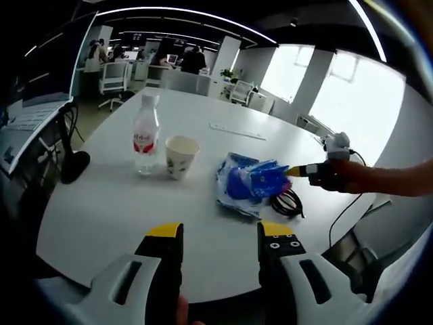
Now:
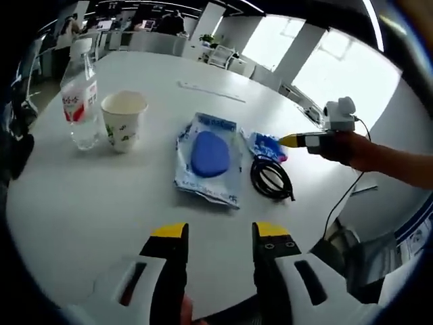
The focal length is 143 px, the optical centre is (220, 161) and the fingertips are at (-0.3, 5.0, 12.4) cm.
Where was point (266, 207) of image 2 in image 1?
[282, 222]
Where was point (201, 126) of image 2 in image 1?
[233, 163]
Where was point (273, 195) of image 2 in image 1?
[287, 213]
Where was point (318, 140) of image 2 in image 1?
[316, 168]
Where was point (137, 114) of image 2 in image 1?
[194, 154]
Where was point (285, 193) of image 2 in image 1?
[296, 211]
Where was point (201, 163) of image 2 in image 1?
[234, 189]
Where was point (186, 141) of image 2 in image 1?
[223, 174]
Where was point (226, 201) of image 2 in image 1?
[252, 214]
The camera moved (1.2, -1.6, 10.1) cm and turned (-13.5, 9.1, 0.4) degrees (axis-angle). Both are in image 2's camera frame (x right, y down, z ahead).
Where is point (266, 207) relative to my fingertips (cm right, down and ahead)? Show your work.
Match in image 1: (282, 222)
Lens distortion: too large to triangulate
Estimated depth ~ 24.4 cm
Right of the camera ~ 8.5 cm
Down from the camera ~ 8.4 cm
From the fingertips = (right, down, depth) - fingertips = (8.5, 8.4, 24.4) - (-0.3, 5.0, 12.4) = (8.8, 3.4, 12.0) cm
Between the fingers? no
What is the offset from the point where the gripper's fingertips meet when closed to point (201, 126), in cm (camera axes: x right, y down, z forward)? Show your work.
Match in image 1: (233, 163)
Lens distortion: small
Without the rotation = (233, 163) rotated by (13.5, -9.1, -0.4) degrees = (210, 129)
Disparity in x = 210 - 201 = 9 px, too small to triangulate
Estimated depth ~ 30.2 cm
Right of the camera ~ -4.1 cm
Down from the camera ~ -7.6 cm
From the fingertips = (right, down, depth) - fingertips = (-4.1, -7.6, 30.2) - (-0.3, 5.0, 12.4) = (-3.8, -12.6, 17.8) cm
Between the fingers? no
